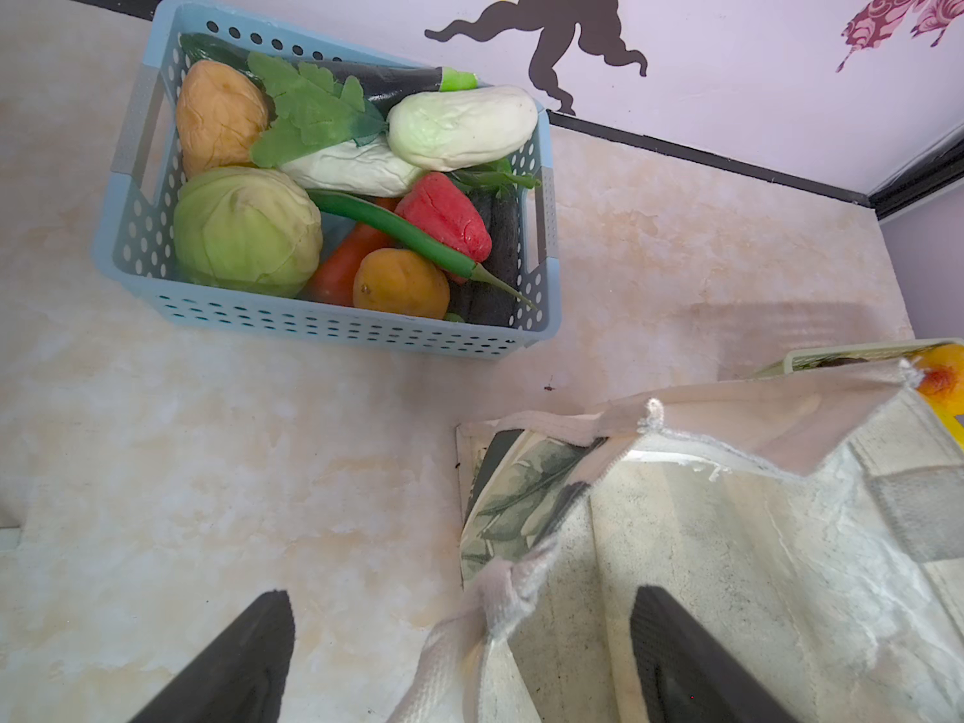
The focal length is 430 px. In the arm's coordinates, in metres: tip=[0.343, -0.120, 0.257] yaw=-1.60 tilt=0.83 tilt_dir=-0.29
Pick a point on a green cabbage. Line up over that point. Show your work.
Green cabbage: at (247, 231)
Spot straight below the gripper: (363, 557)
Offset right in the picture ≈ -0.090 m
Offset up in the picture ≈ 0.181 m
Picture right, in the arm's axes = (cos(yaw), sin(yaw)) = (cos(-1.60), sin(-1.60)) = (-0.029, -1.000)
Picture up, in the arm's axes = (-sin(yaw), cos(yaw)) = (1.000, -0.029)
Move = offset right × picture right + offset up × picture up = -0.090 × (-0.029, -1.000) + 0.181 × (1.000, -0.029) = (0.184, 0.085) m
Goal = tip + move = (0.343, -0.120) + (0.184, 0.085) = (0.527, -0.035) m
Length of the move = √(0.184² + 0.085²) = 0.203 m
Lined up before moving (within 0.02 m)? 0.203 ≥ 0.02, so no
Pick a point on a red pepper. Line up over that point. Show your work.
Red pepper: at (443, 215)
Spot straight below the gripper: (363, 557)
Offset right in the picture ≈ 0.038 m
Offset up in the picture ≈ 0.226 m
Picture right, in the arm's axes = (cos(yaw), sin(yaw)) = (cos(-1.60), sin(-1.60)) = (-0.029, -1.000)
Picture up, in the arm's axes = (-sin(yaw), cos(yaw)) = (1.000, -0.029)
Move = offset right × picture right + offset up × picture up = 0.038 × (-0.029, -1.000) + 0.226 × (1.000, -0.029) = (0.225, -0.045) m
Goal = tip + move = (0.343, -0.120) + (0.225, -0.045) = (0.568, -0.165) m
Length of the move = √(0.225² + (-0.045)²) = 0.229 m
Lined up before moving (within 0.02 m)? 0.229 ≥ 0.02, so no
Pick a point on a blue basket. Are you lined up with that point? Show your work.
Blue basket: at (302, 322)
Spot straight below the gripper: (363, 557)
Offset right in the picture ≈ -0.056 m
Offset up in the picture ≈ 0.146 m
Picture right, in the arm's axes = (cos(yaw), sin(yaw)) = (cos(-1.60), sin(-1.60)) = (-0.029, -1.000)
Picture up, in the arm's axes = (-sin(yaw), cos(yaw)) = (1.000, -0.029)
Move = offset right × picture right + offset up × picture up = -0.056 × (-0.029, -1.000) + 0.146 × (1.000, -0.029) = (0.148, 0.052) m
Goal = tip + move = (0.343, -0.120) + (0.148, 0.052) = (0.491, -0.068) m
Length of the move = √(0.148² + 0.052²) = 0.157 m
Lined up (within 0.02 m)? 0.157 ≥ 0.02, so no
